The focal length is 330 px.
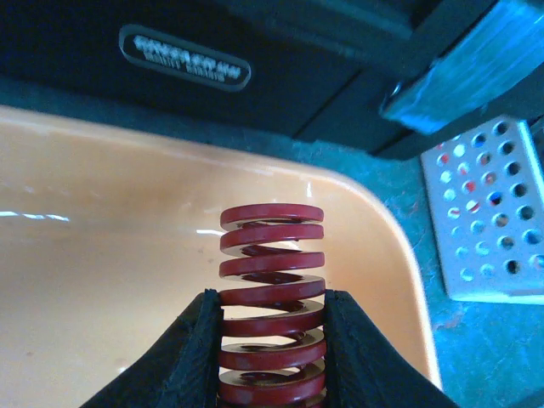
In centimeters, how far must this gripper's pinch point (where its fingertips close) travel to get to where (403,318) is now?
8.4

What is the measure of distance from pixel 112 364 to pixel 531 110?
10.05 inches

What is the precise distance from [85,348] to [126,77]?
13.4 cm

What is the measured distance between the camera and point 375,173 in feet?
0.848

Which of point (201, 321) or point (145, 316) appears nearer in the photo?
point (201, 321)

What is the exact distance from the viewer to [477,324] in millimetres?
249

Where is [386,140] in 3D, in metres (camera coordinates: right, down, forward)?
(0.078, -0.048, 0.236)

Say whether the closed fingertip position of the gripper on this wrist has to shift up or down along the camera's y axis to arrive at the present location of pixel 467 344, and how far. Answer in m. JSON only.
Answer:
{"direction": "down", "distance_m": 0.066}

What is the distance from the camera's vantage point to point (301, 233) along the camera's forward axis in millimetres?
91

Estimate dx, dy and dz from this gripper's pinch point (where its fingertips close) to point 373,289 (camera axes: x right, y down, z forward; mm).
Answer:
(49, 8, 75)

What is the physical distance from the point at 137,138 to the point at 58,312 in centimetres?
8.9

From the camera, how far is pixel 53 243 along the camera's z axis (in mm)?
154

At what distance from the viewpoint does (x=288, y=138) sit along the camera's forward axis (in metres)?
0.234

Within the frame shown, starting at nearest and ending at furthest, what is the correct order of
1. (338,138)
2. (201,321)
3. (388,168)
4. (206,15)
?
1. (201,321)
2. (206,15)
3. (338,138)
4. (388,168)

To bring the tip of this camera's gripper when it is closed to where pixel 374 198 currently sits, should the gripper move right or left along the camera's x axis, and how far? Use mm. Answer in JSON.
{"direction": "right", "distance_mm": 48}

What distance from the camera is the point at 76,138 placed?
11.6 cm

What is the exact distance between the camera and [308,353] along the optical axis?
7.8cm

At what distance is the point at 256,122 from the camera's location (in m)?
0.214

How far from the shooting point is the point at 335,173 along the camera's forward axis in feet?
0.517

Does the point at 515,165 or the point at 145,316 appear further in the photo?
the point at 515,165

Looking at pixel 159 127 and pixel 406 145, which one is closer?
pixel 159 127

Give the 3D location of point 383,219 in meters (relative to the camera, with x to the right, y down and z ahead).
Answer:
(0.052, 0.006, 0.162)

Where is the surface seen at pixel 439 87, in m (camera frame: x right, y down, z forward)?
(0.079, -0.058, 0.160)

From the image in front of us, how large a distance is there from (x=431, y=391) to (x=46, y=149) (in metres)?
0.140

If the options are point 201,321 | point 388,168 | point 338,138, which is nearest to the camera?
point 201,321

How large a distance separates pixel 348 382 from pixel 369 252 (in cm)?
11.6

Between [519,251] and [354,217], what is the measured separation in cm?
11.2
